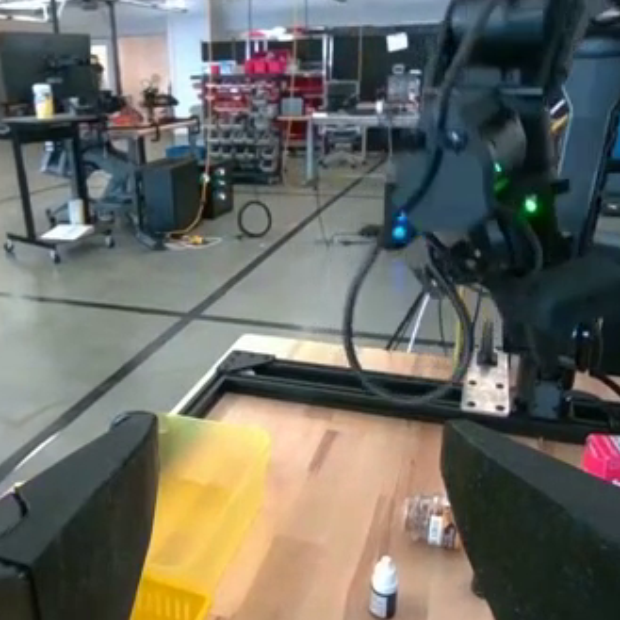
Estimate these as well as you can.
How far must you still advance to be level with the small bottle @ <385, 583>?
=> around 25.0 centimetres
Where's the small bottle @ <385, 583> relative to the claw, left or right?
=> right
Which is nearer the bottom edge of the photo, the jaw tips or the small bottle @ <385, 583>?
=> the small bottle @ <385, 583>
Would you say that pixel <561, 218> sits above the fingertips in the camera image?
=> yes
